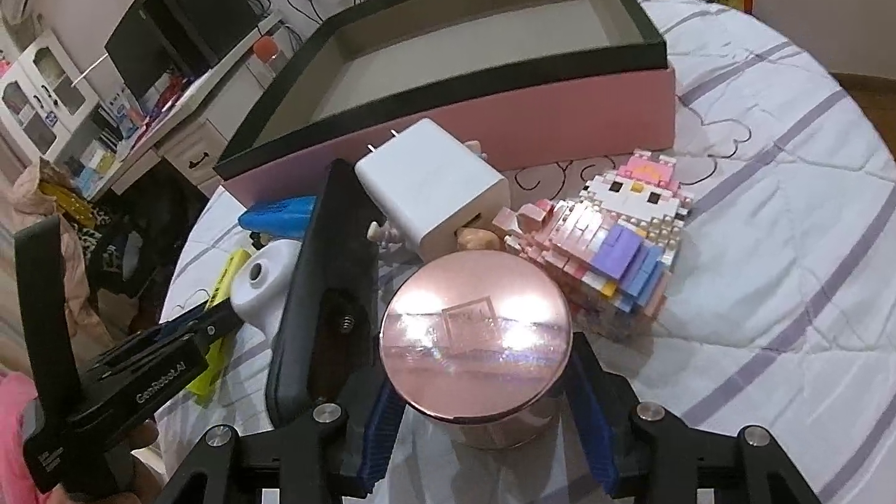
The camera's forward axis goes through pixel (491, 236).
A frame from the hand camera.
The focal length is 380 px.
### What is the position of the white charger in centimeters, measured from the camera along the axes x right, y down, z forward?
[-1.8, -1.8, 13.1]

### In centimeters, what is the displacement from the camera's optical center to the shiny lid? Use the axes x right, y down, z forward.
[-0.3, 1.8, 9.8]

